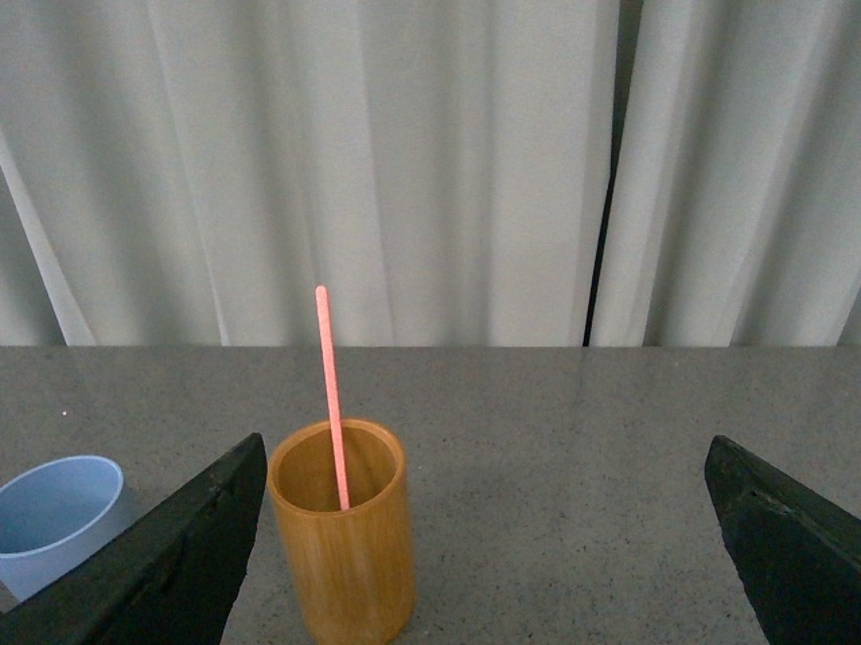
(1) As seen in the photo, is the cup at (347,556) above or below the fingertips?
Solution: below
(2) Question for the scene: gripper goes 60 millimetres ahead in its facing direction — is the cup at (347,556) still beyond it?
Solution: yep
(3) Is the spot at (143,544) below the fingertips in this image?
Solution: yep
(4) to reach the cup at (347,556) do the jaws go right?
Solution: nope
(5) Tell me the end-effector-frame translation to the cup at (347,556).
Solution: left 53 millimetres, down 180 millimetres and forward 111 millimetres
